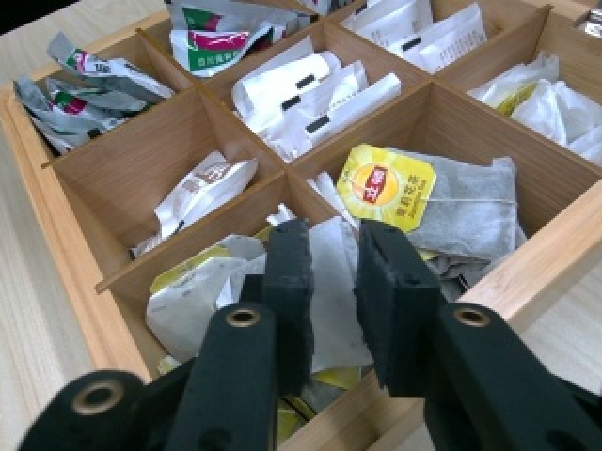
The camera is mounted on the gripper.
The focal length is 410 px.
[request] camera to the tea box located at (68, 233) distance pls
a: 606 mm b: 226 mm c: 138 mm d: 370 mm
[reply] c
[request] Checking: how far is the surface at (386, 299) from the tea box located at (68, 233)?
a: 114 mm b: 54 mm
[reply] a
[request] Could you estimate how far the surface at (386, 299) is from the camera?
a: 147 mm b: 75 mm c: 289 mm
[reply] b
